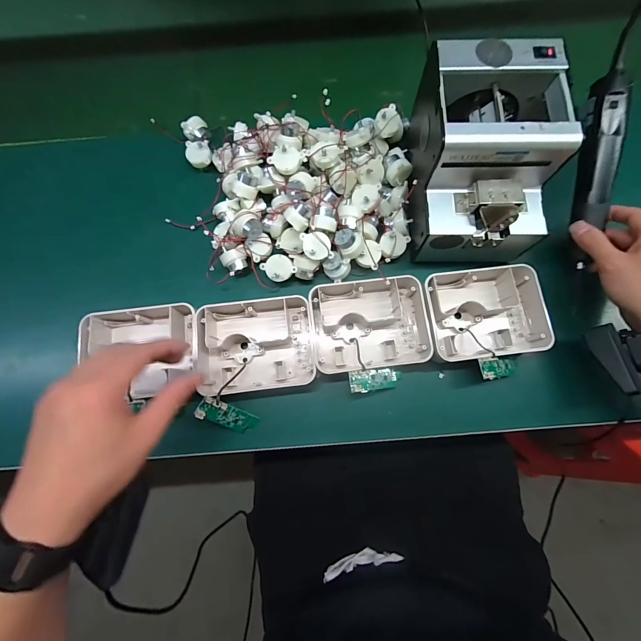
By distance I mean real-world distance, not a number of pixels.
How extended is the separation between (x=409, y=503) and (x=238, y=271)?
14.96 inches

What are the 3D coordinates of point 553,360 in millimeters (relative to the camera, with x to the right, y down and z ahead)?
(279, 47, 386)

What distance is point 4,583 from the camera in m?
0.205

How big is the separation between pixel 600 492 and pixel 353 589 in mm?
896

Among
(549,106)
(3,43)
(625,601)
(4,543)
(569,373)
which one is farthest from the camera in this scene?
(625,601)

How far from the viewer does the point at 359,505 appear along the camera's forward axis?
0.466 m

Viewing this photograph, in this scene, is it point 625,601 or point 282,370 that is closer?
point 282,370

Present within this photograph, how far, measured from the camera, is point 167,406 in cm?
27.0

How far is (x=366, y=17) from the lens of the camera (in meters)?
0.674

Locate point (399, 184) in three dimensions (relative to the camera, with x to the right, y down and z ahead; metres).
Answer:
(0.098, -0.170, 0.395)

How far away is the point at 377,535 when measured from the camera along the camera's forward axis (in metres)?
0.445

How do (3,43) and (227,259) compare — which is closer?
(227,259)

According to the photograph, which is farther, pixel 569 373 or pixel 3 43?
pixel 3 43

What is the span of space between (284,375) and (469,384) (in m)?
0.215

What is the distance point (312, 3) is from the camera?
0.660 metres

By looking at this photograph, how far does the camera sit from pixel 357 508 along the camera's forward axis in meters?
0.466

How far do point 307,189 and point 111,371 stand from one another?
0.285m

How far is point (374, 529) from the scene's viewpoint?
1.483ft

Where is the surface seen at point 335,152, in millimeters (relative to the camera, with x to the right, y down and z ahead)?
(19, -202, 380)

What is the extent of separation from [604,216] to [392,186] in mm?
237

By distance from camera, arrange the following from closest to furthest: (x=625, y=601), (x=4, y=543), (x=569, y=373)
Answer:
(x=4, y=543) → (x=569, y=373) → (x=625, y=601)

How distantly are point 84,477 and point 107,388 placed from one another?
5.6 cm

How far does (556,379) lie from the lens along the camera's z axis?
1.252 feet
